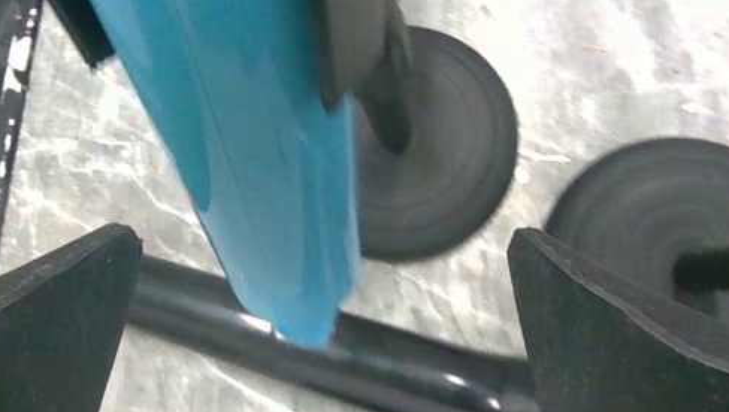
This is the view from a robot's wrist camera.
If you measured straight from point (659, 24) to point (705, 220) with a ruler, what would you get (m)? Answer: 0.095 m.
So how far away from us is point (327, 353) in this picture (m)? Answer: 0.261 m.
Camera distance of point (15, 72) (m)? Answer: 0.334 m.
